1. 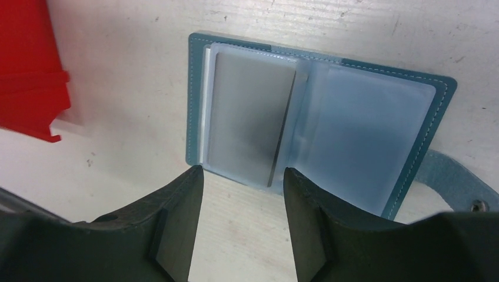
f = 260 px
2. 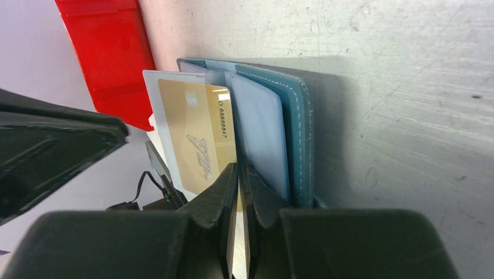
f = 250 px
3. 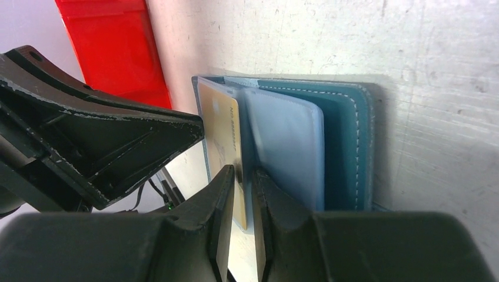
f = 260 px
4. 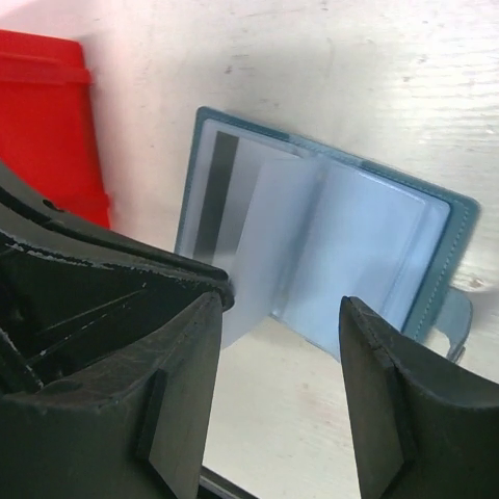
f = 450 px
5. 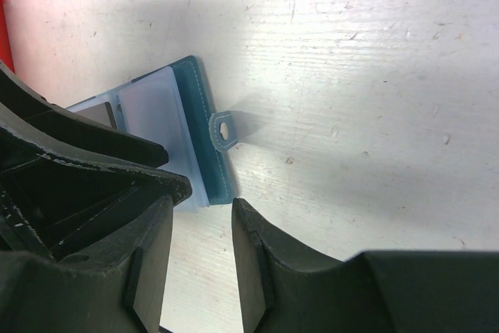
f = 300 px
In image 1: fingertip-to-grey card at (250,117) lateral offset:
0.5 cm to the right
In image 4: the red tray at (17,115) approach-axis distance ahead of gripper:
16.3 cm
